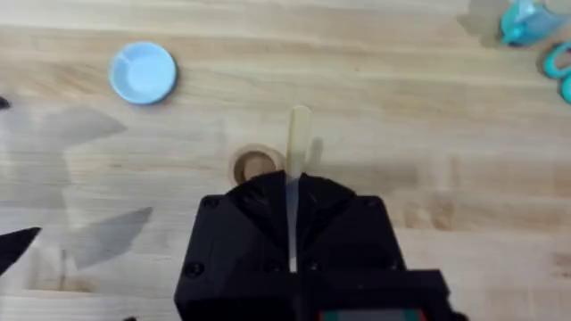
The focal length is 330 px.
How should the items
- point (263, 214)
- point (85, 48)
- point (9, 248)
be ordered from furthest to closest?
point (85, 48) > point (9, 248) > point (263, 214)

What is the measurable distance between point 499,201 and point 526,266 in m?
0.078

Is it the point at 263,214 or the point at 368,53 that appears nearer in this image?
the point at 263,214

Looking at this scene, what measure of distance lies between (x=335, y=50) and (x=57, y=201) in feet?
1.272

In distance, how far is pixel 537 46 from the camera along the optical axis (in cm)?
42.5

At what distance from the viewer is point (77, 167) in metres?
0.394

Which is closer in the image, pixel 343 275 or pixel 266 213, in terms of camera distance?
pixel 343 275

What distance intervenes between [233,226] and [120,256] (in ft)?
0.967

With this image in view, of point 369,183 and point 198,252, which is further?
point 369,183

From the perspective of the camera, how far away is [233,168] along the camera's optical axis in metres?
0.336

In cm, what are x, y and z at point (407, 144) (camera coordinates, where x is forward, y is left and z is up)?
(40.2, -14.5, 1.3)

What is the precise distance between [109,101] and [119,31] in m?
0.094

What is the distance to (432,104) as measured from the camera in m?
0.411

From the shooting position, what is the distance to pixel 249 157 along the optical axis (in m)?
0.342

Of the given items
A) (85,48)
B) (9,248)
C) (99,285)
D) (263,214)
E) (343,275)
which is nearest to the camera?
(343,275)

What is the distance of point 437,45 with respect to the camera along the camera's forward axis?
42.4 centimetres

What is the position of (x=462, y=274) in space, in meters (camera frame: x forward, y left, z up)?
(0.377, -0.200, -0.137)

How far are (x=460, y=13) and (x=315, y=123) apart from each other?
9.69 inches

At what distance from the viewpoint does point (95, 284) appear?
14.67 inches

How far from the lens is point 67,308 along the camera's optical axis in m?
0.369

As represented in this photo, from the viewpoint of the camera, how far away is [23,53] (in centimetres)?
41.5

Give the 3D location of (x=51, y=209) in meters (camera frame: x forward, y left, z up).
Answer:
(0.386, 0.282, -0.063)

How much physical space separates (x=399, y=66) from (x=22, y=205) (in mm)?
490
